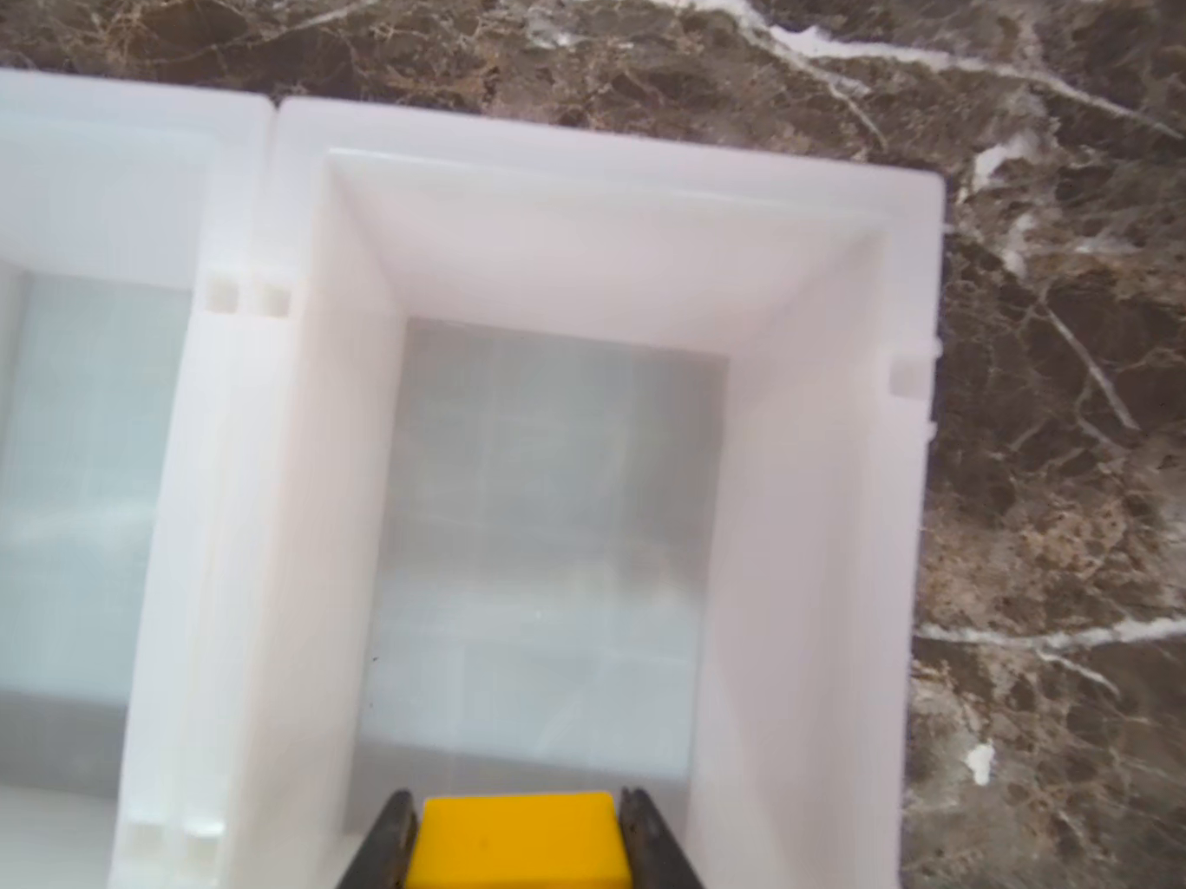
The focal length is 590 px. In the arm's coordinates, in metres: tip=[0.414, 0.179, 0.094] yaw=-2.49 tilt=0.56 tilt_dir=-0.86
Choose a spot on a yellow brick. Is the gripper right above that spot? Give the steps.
Yellow brick: at (521, 872)
Spot straight below the gripper: (509, 825)
Offset right in the picture ≈ 0.002 m
Offset up in the picture ≈ 0.005 m (measured parallel to the ground, though from here the point appears below the landing spot)
Picture right, in the arm's axes = (cos(yaw), sin(yaw)) = (cos(-2.49), sin(-2.49)) = (-0.795, -0.606)
Picture up, in the arm's axes = (-sin(yaw), cos(yaw)) = (0.606, -0.795)
Move = offset right · picture right + offset up · picture up = 0.002 · (-0.795, -0.606) + 0.005 · (0.606, -0.795) = (0.001, -0.005) m
Target = tip + move = (0.414, 0.179) + (0.001, -0.005) = (0.415, 0.174) m
Length of the move = √(0.001² + (-0.005)²) = 0.005 m
Lined up (within 0.02 m)? 0.005 < 0.02, so yes
